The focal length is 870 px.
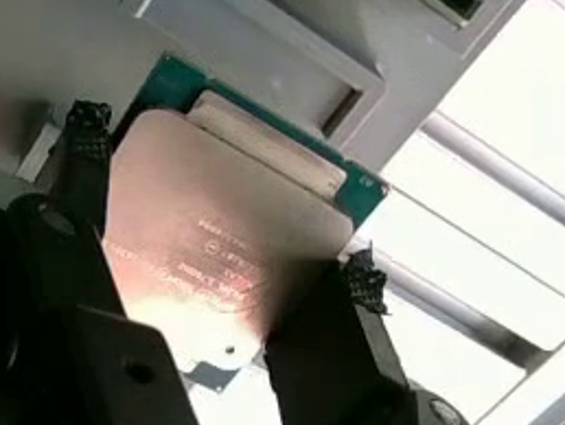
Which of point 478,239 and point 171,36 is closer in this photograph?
point 171,36

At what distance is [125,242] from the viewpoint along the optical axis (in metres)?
0.144

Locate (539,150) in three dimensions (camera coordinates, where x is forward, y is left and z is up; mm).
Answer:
(228, -62, 15)

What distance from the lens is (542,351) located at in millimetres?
260

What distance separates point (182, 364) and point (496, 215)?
11.0 centimetres

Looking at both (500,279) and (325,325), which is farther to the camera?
(500,279)

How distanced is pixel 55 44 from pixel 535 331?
15.3 centimetres

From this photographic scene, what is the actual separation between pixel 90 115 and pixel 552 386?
0.177 meters

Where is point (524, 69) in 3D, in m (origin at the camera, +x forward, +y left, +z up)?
(0.216, -0.055, 0.033)

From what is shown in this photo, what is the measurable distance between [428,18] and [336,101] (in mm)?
26

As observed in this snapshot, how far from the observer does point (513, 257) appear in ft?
0.795

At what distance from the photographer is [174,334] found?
0.153m

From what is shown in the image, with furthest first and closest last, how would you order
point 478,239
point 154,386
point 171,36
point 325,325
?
point 478,239
point 171,36
point 325,325
point 154,386

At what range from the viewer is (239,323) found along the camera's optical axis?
15.5cm

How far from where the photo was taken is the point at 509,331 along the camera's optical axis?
256mm

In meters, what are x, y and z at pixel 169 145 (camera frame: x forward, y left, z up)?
(0.137, 0.018, 0.010)

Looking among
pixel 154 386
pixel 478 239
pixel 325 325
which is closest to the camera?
pixel 154 386

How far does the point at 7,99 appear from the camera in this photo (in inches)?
7.74

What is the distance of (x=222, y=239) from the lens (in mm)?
146

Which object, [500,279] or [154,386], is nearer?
[154,386]

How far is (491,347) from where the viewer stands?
10.15 inches

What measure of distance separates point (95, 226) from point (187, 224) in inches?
1.20
